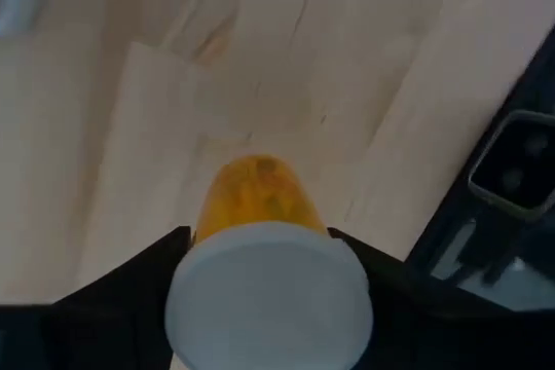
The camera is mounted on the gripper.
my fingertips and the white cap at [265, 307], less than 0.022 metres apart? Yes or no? no
